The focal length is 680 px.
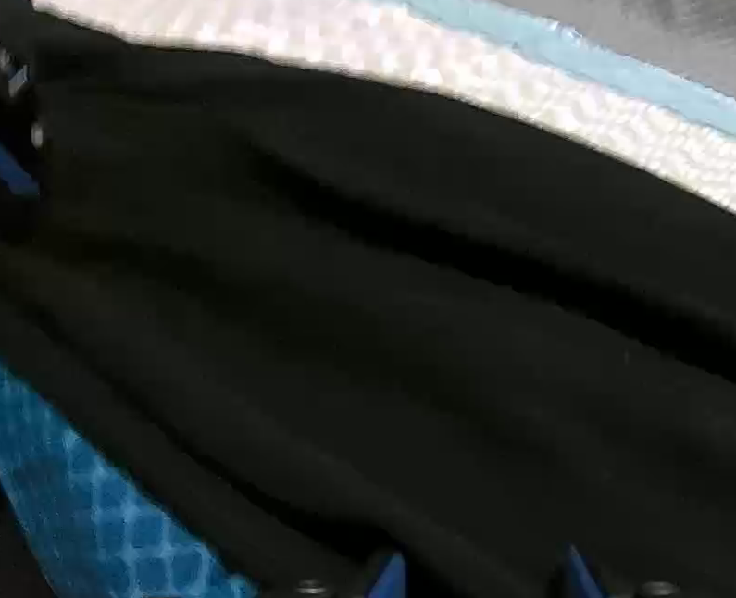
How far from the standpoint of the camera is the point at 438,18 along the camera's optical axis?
0.564 meters

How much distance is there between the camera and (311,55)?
1.480 ft

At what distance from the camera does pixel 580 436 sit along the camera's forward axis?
0.148 metres

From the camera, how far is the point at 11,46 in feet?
0.755

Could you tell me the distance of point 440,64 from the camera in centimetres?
46.6

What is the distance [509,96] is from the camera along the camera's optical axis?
42.9 centimetres

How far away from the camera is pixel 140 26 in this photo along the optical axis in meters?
0.505

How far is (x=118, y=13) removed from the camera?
54.5 cm

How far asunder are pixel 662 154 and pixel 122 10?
46.1 centimetres

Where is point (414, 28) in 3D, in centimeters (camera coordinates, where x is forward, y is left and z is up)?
(53.4, -3.1, 22.1)

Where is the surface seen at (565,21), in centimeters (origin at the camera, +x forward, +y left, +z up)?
(59.7, -17.4, 26.5)

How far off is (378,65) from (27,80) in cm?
26.6

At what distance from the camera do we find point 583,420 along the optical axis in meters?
0.149

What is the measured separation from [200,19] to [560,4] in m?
0.349

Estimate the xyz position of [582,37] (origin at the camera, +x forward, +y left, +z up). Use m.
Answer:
(0.567, -0.181, 0.238)
